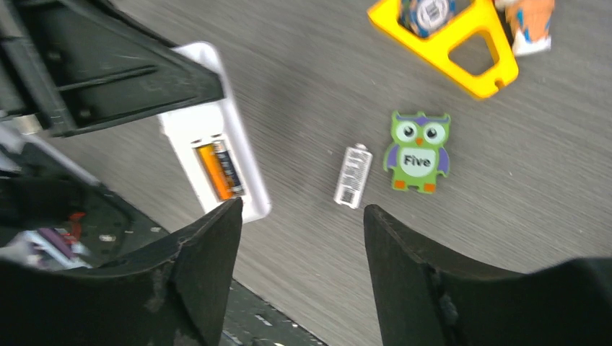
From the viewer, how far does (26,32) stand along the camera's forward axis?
0.477 feet

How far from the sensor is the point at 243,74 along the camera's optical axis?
33.3 centimetres

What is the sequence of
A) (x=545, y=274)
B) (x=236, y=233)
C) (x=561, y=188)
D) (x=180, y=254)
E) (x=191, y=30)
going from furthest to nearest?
1. (x=191, y=30)
2. (x=561, y=188)
3. (x=236, y=233)
4. (x=180, y=254)
5. (x=545, y=274)

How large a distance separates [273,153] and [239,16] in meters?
0.152

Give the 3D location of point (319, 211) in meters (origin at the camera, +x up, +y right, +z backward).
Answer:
(-0.038, 0.012, -0.316)

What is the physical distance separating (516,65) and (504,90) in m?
0.023

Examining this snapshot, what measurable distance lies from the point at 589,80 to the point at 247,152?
0.921 feet

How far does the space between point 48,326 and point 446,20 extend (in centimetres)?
31.2

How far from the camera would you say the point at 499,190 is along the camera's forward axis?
27.2 centimetres

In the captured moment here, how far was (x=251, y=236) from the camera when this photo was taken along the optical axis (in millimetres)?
337

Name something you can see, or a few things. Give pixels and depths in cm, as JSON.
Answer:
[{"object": "loose white battery cover", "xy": [353, 175], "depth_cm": 30.0}, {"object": "green owl block", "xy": [418, 149], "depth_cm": 27.1}, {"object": "yellow triangular holder", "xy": [462, 65], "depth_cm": 27.6}, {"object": "orange battery", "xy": [210, 171], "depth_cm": 21.8}, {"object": "white remote control", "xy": [209, 133], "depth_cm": 20.7}, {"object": "dark battery", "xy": [228, 167], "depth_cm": 22.0}]

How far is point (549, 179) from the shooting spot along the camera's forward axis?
261 mm

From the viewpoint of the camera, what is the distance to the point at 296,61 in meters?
0.317

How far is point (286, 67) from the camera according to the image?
319 millimetres

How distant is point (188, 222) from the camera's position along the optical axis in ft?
1.173

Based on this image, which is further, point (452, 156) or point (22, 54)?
point (452, 156)

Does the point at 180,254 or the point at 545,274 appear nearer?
the point at 545,274

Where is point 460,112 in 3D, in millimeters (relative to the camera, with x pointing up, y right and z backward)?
(55, 136, -278)
